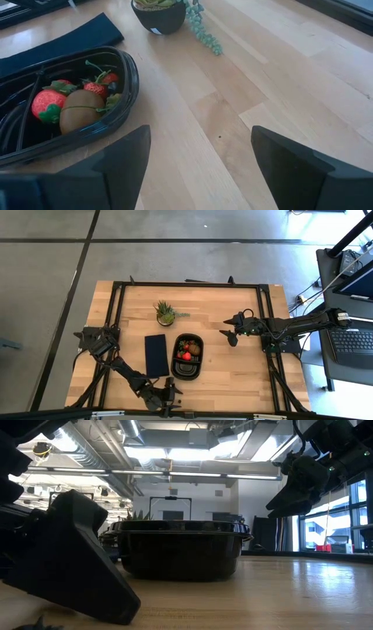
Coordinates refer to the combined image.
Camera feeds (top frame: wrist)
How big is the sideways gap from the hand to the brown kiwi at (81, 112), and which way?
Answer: 136 millimetres left
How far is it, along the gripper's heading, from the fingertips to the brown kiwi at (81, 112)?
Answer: 115 millimetres
